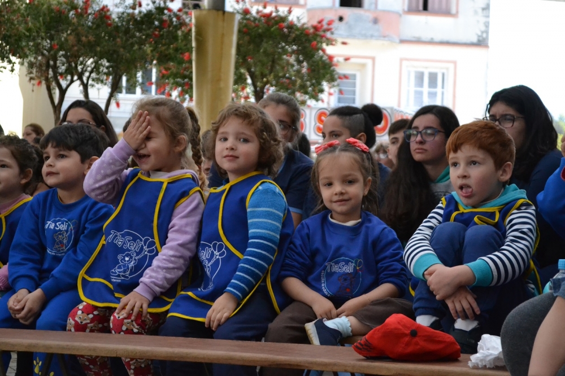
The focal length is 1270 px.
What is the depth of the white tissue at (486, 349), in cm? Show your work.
Opposite edges: (468, 362), (504, 362)
Real size ≈ 12.3 cm
Apparent size = 504 - 468 = 36 px
Distance = focal length · real size / apparent size = 1270 · 12.3 / 36 = 433.9 cm
